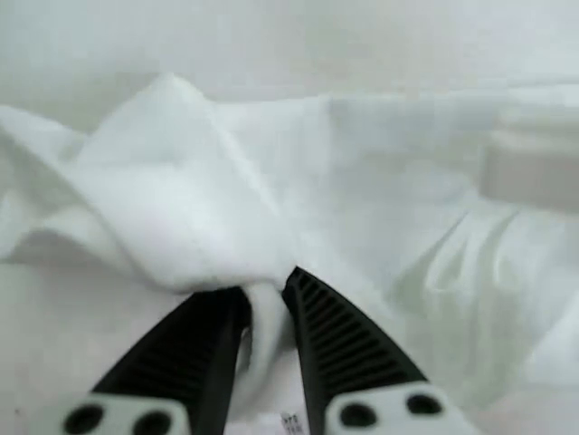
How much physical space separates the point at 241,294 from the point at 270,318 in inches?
0.41

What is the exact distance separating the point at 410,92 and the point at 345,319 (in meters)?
0.106

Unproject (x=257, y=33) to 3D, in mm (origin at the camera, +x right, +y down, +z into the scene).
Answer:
(-13, -72, 161)

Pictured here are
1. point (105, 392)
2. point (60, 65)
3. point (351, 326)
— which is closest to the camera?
point (105, 392)

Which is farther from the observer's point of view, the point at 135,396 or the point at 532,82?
the point at 532,82

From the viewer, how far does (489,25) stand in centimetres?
16.3

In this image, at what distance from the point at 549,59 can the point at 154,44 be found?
15.9cm

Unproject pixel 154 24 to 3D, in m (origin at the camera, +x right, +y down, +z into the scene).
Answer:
(-0.053, -0.075, 0.160)

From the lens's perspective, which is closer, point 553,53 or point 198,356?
point 198,356

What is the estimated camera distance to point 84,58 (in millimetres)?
161

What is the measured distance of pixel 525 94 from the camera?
164 millimetres

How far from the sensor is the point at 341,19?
0.529ft

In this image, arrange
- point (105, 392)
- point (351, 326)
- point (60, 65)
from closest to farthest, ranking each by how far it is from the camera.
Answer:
point (105, 392) < point (351, 326) < point (60, 65)

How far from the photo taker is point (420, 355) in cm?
16.4

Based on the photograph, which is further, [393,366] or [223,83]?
[223,83]

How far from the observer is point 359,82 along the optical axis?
0.542 ft

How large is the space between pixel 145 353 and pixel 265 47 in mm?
124

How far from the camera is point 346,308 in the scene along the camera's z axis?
0.103 m

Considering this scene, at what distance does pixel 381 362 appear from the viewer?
8.4 cm

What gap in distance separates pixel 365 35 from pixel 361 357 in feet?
0.419

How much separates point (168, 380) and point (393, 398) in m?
0.043

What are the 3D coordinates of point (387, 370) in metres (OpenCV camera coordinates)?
(0.020, 0.031, 0.083)

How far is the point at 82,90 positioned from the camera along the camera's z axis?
0.533ft
